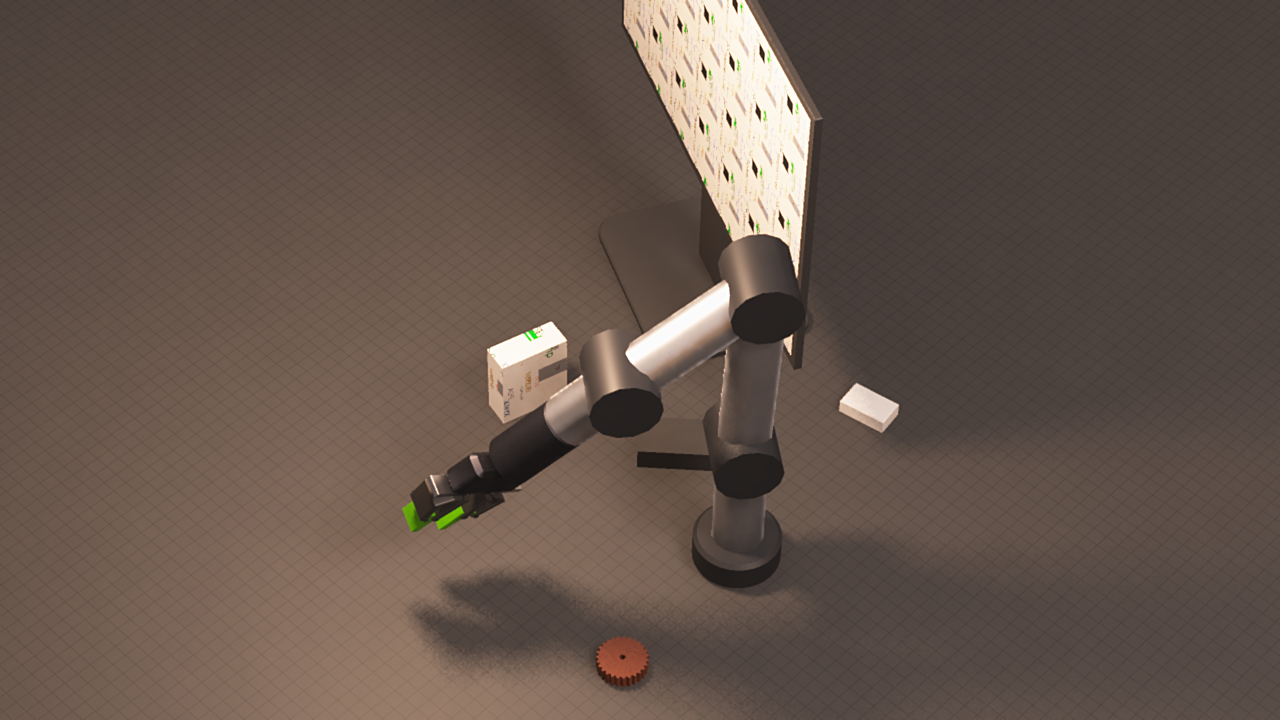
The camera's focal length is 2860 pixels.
what is distance of the point at (886, 408) to the camera
a) 3.1 ft
b) 5.4 ft
c) 16.1 ft
d) 9.3 ft

d) 9.3 ft

The block near (869, 407) is how far from the camera?
a) 2.8 ft
b) 9.3 ft
c) 5.1 ft
d) 16.8 ft

b) 9.3 ft

What distance separates the monitor near (729, 148) from the camera?
a) 9.0 ft
b) 23.2 ft
c) 14.5 ft
d) 5.6 ft

a) 9.0 ft

At what distance from the camera does the gear near (622, 661) appear?
a) 12.1 ft
b) 16.9 ft
c) 8.6 ft
d) 6.2 ft

c) 8.6 ft

